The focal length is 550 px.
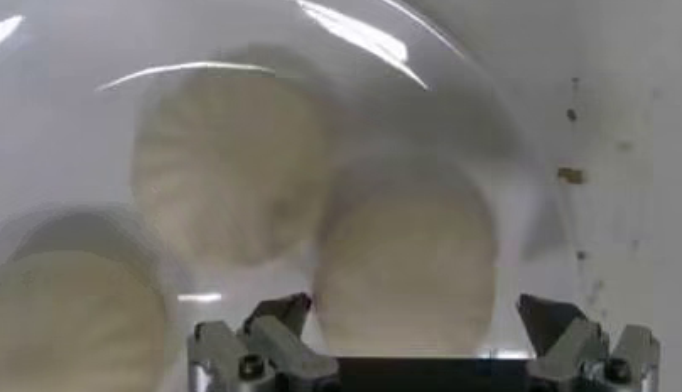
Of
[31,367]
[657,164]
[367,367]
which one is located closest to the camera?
[367,367]

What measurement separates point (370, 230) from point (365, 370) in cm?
10.1

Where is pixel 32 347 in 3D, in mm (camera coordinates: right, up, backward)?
(-111, -54, -211)

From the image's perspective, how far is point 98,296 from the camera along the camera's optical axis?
0.735 feet

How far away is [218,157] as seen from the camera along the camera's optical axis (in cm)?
23.0

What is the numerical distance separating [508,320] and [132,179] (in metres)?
0.18

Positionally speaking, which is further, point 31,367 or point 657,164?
point 657,164

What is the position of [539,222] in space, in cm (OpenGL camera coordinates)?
(9.2, -1.2, -24.8)

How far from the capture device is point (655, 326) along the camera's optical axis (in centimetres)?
26.9

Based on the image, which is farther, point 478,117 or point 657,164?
point 657,164

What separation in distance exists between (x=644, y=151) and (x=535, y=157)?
6.8 centimetres

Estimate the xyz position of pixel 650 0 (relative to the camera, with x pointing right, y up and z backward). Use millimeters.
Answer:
(157, 99, -263)

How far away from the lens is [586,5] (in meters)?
0.26

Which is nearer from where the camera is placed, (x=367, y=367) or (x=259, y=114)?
(x=367, y=367)

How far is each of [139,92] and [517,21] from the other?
17.6 cm

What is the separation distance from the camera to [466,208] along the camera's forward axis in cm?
24.5

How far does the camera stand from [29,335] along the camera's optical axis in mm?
212

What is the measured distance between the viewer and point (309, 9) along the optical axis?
0.767 ft

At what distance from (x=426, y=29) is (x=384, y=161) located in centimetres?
6.1

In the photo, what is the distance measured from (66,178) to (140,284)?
0.181 ft

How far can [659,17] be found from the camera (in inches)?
10.36

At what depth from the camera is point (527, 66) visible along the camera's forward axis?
26.0 centimetres

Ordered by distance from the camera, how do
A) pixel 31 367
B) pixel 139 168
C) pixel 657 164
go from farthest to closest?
pixel 657 164 → pixel 139 168 → pixel 31 367
